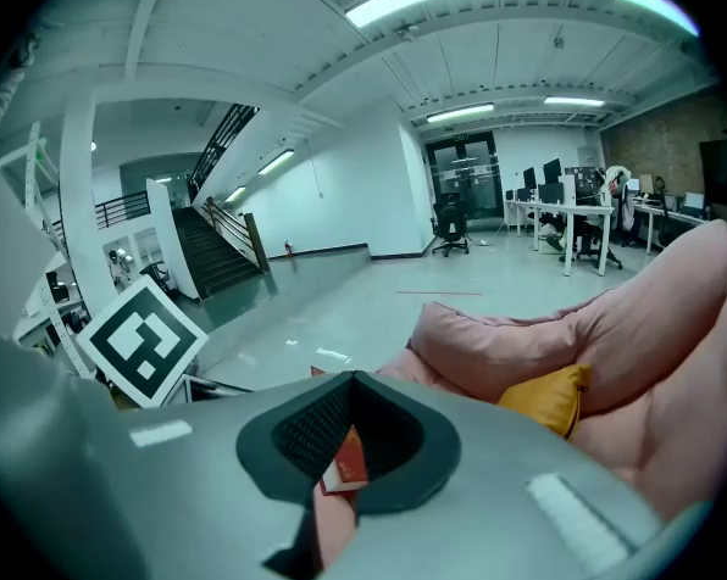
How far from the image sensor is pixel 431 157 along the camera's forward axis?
14.514 feet

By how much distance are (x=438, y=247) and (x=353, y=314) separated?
227.1 centimetres

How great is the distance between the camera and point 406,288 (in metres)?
2.162

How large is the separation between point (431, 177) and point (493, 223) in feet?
7.205

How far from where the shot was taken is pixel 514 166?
3362mm

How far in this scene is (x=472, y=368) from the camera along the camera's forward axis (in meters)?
0.365

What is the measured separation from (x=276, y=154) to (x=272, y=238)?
227.8 centimetres

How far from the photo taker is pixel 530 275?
1.692 meters

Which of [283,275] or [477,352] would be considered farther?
[283,275]

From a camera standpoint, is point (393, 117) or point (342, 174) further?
point (342, 174)

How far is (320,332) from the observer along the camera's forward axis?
1.673 metres

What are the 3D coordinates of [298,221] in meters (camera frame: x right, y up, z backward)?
(-1.610, 1.695, -4.208)

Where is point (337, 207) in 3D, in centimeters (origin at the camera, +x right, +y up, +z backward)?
(-54.4, 171.3, -359.0)

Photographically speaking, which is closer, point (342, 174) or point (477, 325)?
point (477, 325)

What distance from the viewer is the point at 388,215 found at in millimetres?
3182

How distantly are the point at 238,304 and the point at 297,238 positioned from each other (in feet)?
9.485

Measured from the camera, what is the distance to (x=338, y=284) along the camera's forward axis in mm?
2774
